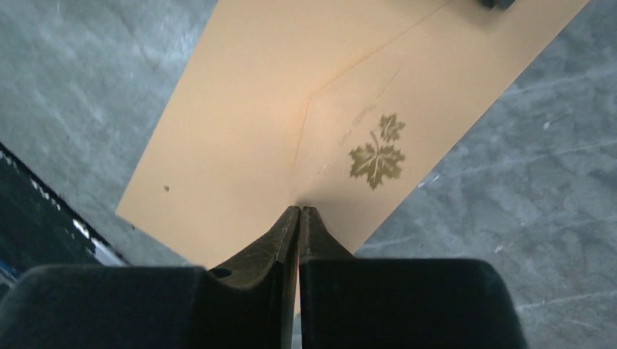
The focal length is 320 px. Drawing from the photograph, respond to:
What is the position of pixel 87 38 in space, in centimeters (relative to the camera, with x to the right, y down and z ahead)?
(-9.5, -5.9, 13.9)

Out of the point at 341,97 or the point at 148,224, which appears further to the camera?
the point at 148,224

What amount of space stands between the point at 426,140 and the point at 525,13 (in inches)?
2.20

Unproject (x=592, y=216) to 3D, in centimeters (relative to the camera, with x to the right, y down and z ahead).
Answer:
(12.3, 1.8, 13.7)

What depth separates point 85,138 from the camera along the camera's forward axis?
0.514ft

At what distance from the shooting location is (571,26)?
0.370ft

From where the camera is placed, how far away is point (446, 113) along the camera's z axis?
12.9 centimetres

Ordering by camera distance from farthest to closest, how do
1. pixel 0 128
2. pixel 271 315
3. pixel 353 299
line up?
pixel 0 128, pixel 271 315, pixel 353 299

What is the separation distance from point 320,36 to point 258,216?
85 mm

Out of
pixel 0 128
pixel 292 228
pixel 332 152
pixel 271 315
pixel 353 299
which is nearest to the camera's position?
pixel 353 299

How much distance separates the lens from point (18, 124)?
0.159 m

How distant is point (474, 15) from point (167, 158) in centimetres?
14.2

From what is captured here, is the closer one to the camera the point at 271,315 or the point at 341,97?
the point at 271,315

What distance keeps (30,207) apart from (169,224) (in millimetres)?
79

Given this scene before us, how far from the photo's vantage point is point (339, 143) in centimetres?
13.9

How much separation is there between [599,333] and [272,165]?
0.599 feet

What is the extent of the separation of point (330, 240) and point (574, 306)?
0.142 metres

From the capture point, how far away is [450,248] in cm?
15.2

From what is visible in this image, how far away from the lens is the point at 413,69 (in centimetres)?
12.4

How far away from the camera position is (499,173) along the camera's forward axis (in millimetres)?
136

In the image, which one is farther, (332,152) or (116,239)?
(116,239)

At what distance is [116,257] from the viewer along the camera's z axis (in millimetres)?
181

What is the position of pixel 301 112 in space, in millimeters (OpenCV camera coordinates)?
(-3, -26, 137)
